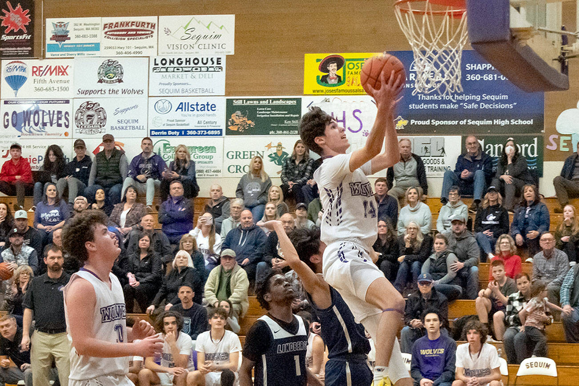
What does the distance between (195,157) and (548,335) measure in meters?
7.75

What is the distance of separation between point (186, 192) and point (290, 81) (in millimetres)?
3375

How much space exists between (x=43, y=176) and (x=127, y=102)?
2300mm

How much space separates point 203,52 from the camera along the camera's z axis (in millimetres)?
15375

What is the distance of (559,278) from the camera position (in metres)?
10.4

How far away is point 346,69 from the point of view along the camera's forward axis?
583 inches

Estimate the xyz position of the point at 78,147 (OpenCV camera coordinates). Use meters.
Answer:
(-4.16, -0.89, 14.67)

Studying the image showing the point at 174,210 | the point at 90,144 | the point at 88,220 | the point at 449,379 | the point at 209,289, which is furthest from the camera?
the point at 90,144

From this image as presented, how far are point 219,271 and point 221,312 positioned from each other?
63.7 inches

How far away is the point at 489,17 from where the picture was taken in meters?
4.11

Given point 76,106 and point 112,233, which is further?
point 76,106

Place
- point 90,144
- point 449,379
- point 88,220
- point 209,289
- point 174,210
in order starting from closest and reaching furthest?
point 88,220 < point 449,379 < point 209,289 < point 174,210 < point 90,144

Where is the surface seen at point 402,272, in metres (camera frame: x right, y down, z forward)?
(1.64, 1.15, 10.79)

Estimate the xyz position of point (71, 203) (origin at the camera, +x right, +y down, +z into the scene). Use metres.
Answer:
(-4.01, 0.19, 13.70)

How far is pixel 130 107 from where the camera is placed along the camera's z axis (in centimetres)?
1548

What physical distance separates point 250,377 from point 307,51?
1122 cm

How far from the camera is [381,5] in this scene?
49.2 ft

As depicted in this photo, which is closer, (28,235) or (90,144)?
(28,235)

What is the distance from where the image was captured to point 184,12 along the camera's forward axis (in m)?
15.6

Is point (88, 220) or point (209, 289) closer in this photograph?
point (88, 220)

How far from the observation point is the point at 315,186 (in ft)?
42.2

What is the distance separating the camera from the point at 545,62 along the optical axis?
466cm

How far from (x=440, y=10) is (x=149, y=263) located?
228 inches
